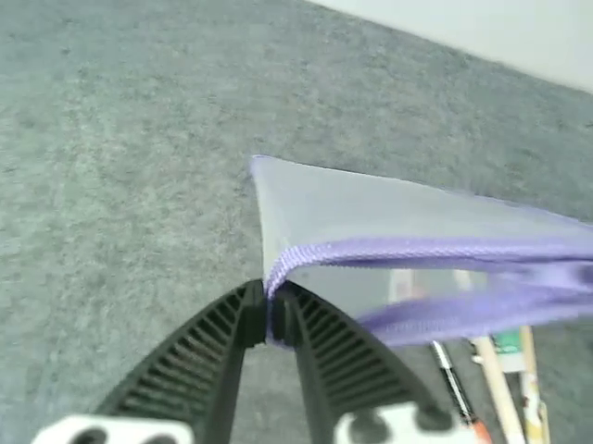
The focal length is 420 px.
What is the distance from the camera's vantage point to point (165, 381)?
0.083 metres

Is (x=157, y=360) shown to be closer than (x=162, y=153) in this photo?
Yes

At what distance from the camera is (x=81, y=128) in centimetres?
24.7

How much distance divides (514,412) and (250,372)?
186mm

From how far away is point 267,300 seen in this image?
120mm

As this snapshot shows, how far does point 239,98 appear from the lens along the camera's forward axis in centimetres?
27.3

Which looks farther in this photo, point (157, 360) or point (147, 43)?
point (147, 43)

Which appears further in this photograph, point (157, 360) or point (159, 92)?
point (159, 92)

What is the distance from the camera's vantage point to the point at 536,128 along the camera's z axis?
0.333 m

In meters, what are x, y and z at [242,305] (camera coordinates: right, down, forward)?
(-0.012, 0.024, 0.112)

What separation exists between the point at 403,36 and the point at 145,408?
1.018ft

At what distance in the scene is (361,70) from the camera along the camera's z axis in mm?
299

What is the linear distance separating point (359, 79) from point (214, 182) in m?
0.128

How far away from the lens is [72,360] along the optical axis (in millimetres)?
233

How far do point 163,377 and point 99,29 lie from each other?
242 millimetres

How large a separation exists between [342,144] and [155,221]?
0.437ft

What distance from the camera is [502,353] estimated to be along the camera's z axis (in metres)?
0.295

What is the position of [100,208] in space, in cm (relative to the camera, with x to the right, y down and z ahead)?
(-10.9, -0.5, 24.5)

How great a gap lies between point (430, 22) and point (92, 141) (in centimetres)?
25.8

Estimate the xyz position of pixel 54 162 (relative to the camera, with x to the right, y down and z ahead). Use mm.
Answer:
(-133, -32, 242)

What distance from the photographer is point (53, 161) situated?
242 millimetres
